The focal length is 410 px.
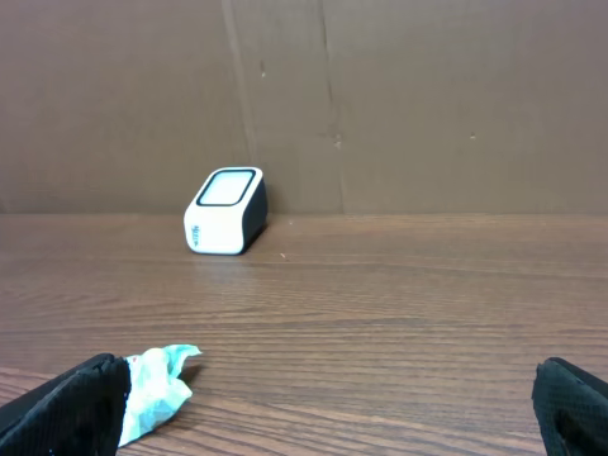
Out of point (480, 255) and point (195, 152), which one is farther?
point (195, 152)

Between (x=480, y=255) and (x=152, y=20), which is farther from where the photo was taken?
(x=152, y=20)

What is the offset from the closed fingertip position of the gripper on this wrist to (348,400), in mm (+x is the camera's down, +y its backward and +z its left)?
(101, -226, -28)

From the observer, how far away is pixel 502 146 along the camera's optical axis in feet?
1.771

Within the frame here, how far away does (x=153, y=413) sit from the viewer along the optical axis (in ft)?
1.035

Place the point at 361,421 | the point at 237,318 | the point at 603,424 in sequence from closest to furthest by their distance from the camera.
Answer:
1. the point at 603,424
2. the point at 361,421
3. the point at 237,318

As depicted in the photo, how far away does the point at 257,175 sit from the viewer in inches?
24.05

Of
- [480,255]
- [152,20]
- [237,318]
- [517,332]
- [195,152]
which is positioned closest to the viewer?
[517,332]

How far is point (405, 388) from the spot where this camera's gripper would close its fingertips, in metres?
0.256

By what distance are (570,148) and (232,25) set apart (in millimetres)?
496

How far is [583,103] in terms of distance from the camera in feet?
1.591

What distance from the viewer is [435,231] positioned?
1.823 feet

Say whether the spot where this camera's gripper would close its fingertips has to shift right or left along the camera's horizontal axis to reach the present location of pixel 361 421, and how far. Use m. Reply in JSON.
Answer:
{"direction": "right", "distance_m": 0.035}

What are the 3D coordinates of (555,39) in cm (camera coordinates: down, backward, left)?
(-22.7, -46.7, -30.4)

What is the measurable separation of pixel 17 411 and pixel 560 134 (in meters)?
0.602

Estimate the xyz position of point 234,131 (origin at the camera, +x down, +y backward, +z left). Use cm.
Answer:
(-15.4, -66.7, 10.8)

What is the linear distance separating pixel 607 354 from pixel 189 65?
25.28 inches

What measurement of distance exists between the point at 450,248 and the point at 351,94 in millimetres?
256

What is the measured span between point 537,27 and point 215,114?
0.468 metres

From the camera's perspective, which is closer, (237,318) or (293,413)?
(293,413)

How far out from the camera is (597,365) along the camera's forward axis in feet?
1.008

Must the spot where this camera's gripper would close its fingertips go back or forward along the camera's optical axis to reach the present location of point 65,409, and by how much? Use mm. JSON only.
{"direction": "back", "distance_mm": 17}

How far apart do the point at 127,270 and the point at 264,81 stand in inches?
13.01

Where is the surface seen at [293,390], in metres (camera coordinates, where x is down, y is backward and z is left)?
(0.133, -0.338, 0.008)

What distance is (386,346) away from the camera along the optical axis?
0.368 metres

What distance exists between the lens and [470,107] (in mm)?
532

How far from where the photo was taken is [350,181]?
0.636 metres
